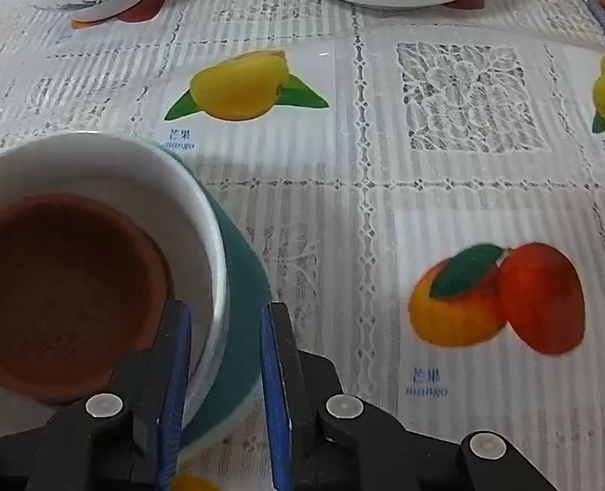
the spot at [274, 397] or the spot at [519, 200] nearer to camera
Answer: The spot at [274, 397]
Which is the more distant of the spot at [428, 207] and the spot at [438, 8]?
Answer: The spot at [438, 8]
Could you work out the distance between the spot at [527, 198] and the spot at [419, 62]?
Answer: 3.9 in
which of the spot at [527, 198] and the spot at [419, 62] does the camera see from farther away
Answer: The spot at [419, 62]
